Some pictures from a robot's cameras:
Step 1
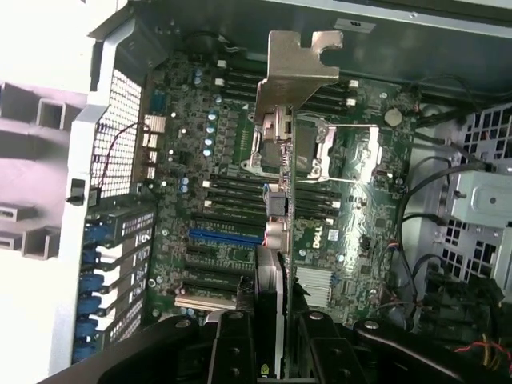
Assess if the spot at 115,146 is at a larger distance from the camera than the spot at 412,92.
nope
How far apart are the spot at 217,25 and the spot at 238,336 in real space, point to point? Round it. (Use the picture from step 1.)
around 11 inches
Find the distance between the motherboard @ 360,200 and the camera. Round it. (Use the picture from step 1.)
around 14 inches
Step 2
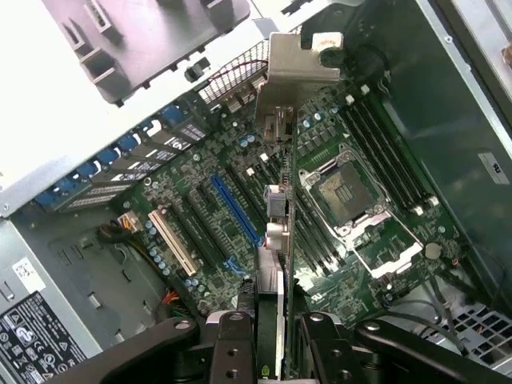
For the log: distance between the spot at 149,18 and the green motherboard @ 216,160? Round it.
around 7 inches
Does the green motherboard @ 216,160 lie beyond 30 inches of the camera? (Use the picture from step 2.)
nope
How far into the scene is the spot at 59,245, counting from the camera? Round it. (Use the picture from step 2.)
around 10 inches
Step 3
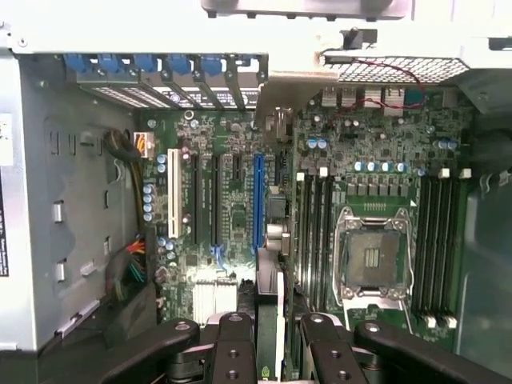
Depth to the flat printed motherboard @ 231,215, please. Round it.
around 12 inches
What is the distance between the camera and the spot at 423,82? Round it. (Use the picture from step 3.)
around 10 inches
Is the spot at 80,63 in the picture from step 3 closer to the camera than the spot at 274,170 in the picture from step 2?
yep
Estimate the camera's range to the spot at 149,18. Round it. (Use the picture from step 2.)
around 15 inches
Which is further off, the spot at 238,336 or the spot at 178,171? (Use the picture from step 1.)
the spot at 178,171
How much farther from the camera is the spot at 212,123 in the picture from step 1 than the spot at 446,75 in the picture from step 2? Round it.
5 inches
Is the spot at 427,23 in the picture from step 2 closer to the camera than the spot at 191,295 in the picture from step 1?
yep
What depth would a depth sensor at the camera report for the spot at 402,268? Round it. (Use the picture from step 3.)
around 12 inches
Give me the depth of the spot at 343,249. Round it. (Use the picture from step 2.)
around 14 inches
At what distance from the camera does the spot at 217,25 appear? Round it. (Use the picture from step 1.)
around 11 inches
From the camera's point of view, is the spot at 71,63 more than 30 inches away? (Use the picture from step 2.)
nope
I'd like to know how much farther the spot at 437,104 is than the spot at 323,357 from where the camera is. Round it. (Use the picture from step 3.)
around 8 inches
